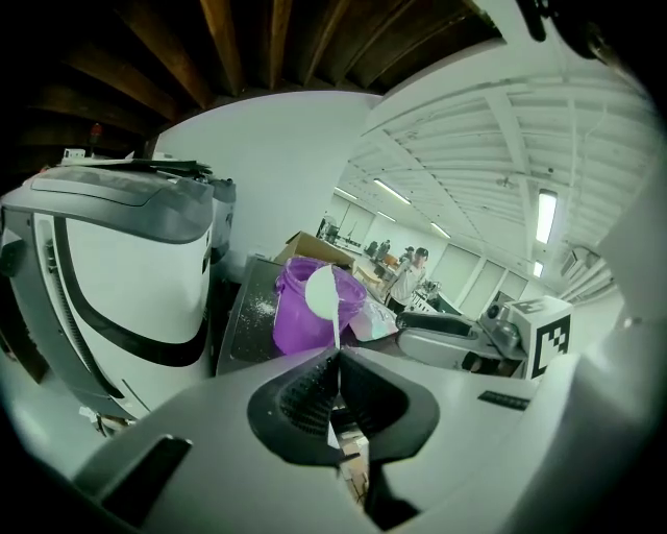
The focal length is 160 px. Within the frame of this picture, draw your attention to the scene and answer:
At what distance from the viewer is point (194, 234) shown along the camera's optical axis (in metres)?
0.301

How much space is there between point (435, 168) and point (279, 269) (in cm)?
281.8

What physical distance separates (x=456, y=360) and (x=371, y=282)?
3993 mm

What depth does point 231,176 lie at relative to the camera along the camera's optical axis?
1.060 meters

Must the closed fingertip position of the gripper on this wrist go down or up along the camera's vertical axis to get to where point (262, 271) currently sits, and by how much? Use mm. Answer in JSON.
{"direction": "up", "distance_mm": 45}

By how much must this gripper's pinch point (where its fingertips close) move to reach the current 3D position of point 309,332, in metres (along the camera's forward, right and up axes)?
(0.145, -0.053, -0.053)

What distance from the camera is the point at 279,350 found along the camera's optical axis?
0.285 m

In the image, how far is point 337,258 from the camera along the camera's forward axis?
4.299 ft

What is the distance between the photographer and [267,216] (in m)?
1.352

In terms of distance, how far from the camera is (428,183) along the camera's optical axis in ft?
8.334

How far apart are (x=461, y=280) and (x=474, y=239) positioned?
1.538 m

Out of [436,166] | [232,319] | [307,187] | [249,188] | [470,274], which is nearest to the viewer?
[232,319]

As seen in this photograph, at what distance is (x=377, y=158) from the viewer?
2.651 meters

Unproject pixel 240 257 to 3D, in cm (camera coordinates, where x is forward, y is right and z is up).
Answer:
(142.8, -94.9, 12.2)

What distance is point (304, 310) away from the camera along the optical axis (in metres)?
0.237

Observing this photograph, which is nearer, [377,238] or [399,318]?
[399,318]

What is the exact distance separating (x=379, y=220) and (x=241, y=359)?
19.168 feet

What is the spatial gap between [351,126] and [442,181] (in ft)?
6.705

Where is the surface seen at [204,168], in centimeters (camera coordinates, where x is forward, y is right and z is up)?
(33.3, -38.0, 29.4)

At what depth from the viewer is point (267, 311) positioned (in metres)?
0.374

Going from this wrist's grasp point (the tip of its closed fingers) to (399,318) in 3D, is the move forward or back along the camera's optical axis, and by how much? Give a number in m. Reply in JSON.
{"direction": "forward", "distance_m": 0.083}

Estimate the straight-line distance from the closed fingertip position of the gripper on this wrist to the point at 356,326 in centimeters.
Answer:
34.3

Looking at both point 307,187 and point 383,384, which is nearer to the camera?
point 383,384

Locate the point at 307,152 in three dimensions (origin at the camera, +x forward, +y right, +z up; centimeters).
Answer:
(120.9, -24.8, 103.9)

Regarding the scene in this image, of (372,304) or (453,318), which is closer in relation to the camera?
(453,318)

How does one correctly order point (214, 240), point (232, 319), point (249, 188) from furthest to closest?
point (249, 188) > point (214, 240) > point (232, 319)

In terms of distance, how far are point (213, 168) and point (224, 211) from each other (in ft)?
1.872
